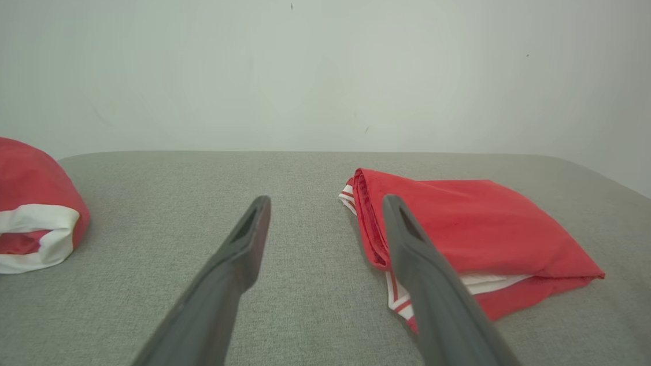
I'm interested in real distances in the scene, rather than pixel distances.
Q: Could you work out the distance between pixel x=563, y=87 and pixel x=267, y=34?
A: 29.2 in.
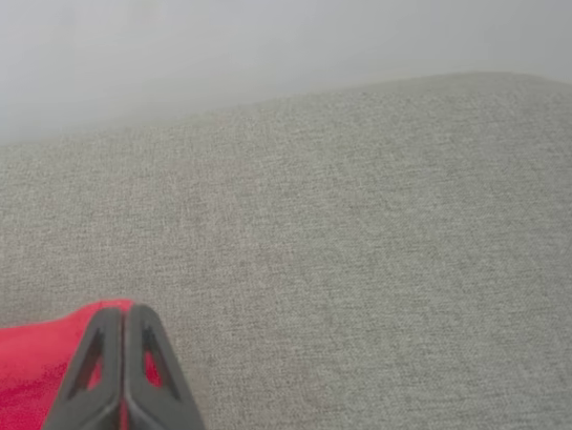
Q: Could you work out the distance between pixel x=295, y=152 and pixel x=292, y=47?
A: 6.2 in.
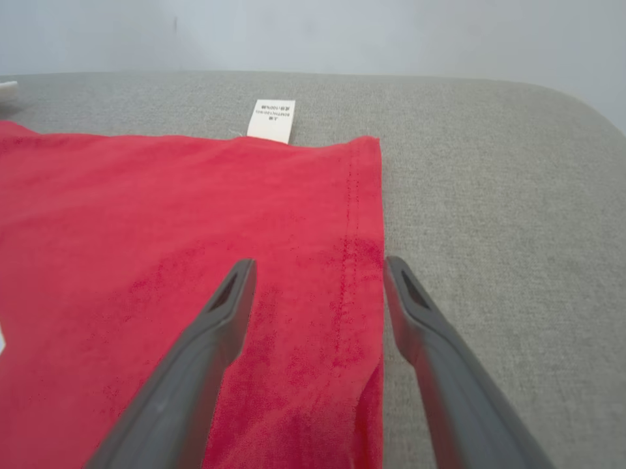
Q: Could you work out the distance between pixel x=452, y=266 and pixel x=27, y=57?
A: 25.2 in.
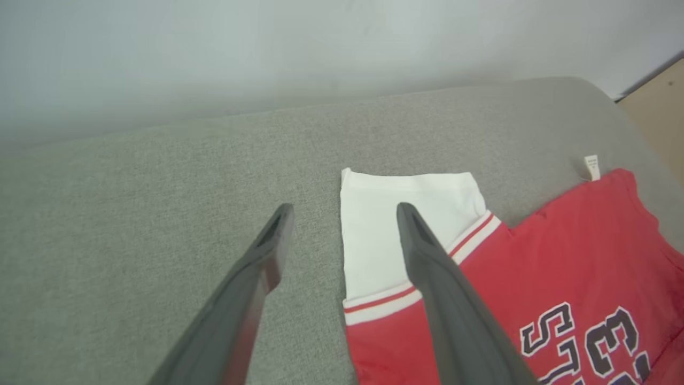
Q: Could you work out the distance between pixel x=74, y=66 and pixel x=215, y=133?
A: 7.1 in.
